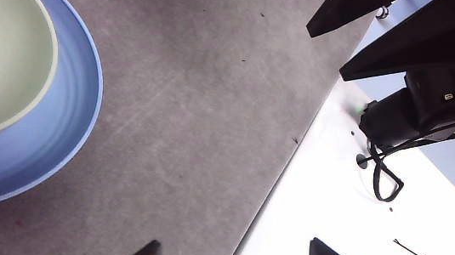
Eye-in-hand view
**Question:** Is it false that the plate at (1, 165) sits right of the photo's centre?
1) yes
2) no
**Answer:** 1

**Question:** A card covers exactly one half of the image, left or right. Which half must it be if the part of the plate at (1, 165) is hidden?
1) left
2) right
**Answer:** 1

